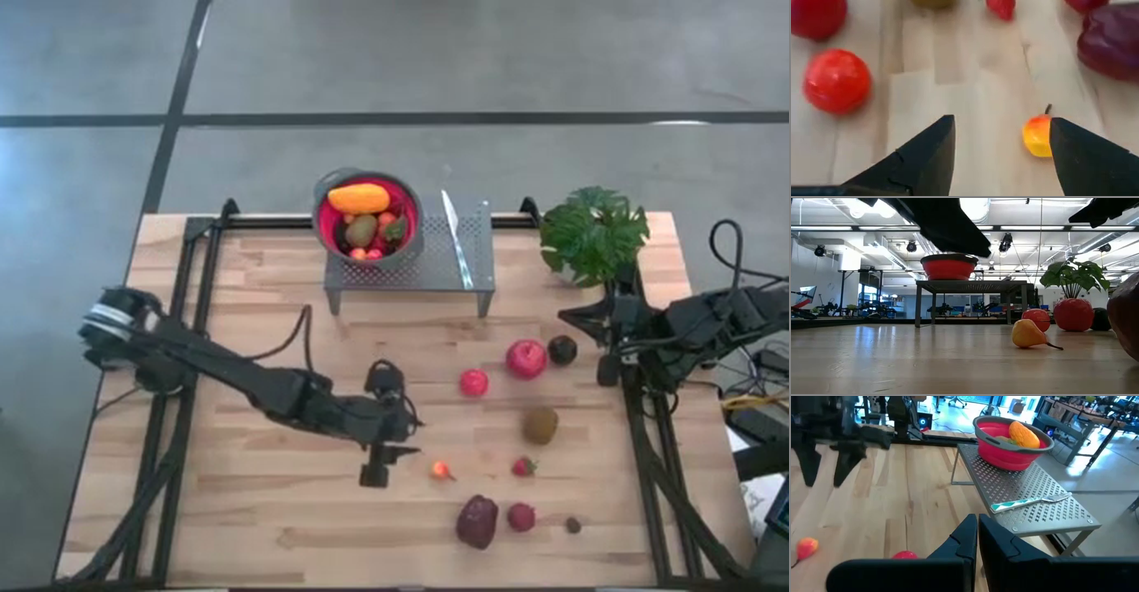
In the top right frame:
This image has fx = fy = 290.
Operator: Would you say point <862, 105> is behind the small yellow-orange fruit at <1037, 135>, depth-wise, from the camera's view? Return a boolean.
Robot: true
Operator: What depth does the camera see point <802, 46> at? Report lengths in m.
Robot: 0.308 meters
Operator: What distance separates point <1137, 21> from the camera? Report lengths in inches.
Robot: 8.1 inches
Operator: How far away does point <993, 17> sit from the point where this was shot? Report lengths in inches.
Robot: 11.9 inches
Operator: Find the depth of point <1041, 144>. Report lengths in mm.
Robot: 207 millimeters
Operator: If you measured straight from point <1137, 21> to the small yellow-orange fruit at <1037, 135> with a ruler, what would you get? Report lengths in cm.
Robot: 11.6 centimeters
